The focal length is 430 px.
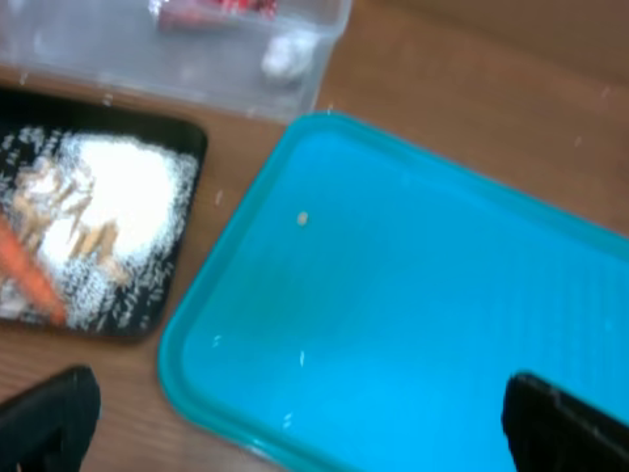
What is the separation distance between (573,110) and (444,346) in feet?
1.253

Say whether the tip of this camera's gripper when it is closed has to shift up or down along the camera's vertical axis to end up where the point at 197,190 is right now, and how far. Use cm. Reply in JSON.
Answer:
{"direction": "up", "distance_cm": 7.3}

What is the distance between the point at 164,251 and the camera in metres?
0.325

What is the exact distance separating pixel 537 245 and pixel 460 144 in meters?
0.131

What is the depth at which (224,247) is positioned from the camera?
0.332 meters

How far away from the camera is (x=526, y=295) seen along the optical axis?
1.227 ft

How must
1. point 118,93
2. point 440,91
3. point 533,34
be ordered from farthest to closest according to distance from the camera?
point 533,34, point 440,91, point 118,93

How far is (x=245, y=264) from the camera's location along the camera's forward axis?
33.6cm

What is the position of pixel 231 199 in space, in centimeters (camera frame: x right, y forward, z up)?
(-7.2, 36.5, 3.1)

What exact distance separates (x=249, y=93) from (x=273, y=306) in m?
0.205

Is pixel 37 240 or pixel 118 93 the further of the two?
pixel 118 93

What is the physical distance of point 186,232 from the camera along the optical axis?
13.36 inches

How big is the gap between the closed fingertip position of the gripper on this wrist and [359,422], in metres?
0.221

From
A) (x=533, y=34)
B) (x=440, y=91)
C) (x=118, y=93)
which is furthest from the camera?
(x=533, y=34)

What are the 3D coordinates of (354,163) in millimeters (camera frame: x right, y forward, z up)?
(38, 411, 70)

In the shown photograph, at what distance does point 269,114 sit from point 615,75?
0.492 meters

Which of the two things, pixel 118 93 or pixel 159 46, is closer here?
pixel 159 46

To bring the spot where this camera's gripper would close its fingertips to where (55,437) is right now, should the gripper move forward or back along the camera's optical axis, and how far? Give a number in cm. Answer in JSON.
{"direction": "back", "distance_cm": 1.7}

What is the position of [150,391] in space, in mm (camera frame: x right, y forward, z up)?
(-109, 277, -103)

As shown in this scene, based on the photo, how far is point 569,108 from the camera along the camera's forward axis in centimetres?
53.2

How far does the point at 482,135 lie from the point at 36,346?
460mm

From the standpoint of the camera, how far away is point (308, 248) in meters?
0.354

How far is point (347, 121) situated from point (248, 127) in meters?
0.097

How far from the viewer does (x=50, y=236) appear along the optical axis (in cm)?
30.9

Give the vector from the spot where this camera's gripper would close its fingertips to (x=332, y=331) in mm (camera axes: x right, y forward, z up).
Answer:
(17, 227, -38)

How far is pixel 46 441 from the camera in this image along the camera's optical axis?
2.99 inches

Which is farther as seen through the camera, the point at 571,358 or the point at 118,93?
the point at 118,93
